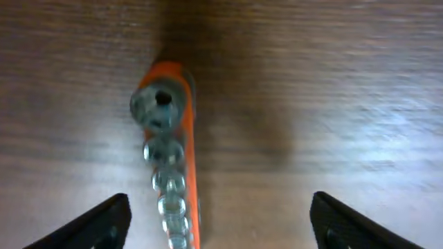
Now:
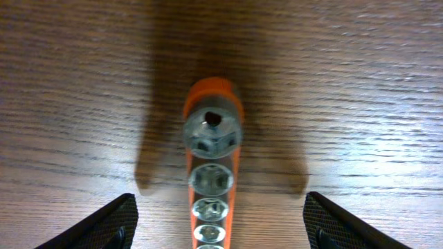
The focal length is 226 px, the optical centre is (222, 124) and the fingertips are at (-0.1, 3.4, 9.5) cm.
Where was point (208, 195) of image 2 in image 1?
[165, 168]
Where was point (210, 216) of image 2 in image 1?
[172, 191]
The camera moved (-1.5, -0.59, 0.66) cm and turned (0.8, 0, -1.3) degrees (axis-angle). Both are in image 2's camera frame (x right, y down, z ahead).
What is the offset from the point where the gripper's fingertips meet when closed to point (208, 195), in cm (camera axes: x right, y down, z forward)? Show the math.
Same point in image 1: (165, 168)
Lens distortion: small
Without the rotation = (165, 168) rotated by (-0.8, 0, 1.3) degrees = (164, 170)
Disparity in x = 164 - 208 = -44 px
Pixels from centre = 164 - 222 = -58 px
Depth = (focal length × move right - pixels from centre × move ahead) / disparity = (226 × (-1.5) - (-58) × 0.66) / (-44) = (-339 - (-38.28)) / (-44) = -300.72 / (-44) = 6.8 cm
Right of the camera = (x - centre x) × depth / focal length = (208 - 222) × 6.8 / 226 = -0.4 cm
Down from the camera = (y - centre y) × depth / focal length = (195 - 124) × 6.8 / 226 = 2.1 cm
Offset = (right, down, depth) - fingertips = (-0.4, 2.1, 6.8) - (-0.1, 3.4, 9.5) = (-0.3, -1.3, -2.7) cm
Would the fingertips close on that exact spot? no
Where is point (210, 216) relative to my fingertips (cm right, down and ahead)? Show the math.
Same point in image 1: (172, 191)
Lens distortion: small
Without the rotation = (172, 191) rotated by (-0.8, 0, 1.3) degrees = (170, 193)
Disparity in x = 170 - 210 = -40 px
Pixels from centre = 170 - 222 = -52 px
Depth = (focal length × move right - pixels from centre × move ahead) / disparity = (226 × (-1.5) - (-52) × 0.66) / (-40) = (-339 - (-34.32)) / (-40) = -304.68 / (-40) = 7.6 cm
Right of the camera = (x - centre x) × depth / focal length = (210 - 222) × 7.6 / 226 = -0.4 cm
Down from the camera = (y - centre y) × depth / focal length = (216 - 124) × 7.6 / 226 = 3.1 cm
Offset = (right, down, depth) - fingertips = (-0.4, 3.1, 7.6) - (-0.1, 3.4, 9.5) = (-0.3, -0.3, -1.9) cm
Would the fingertips close on that exact spot? maybe
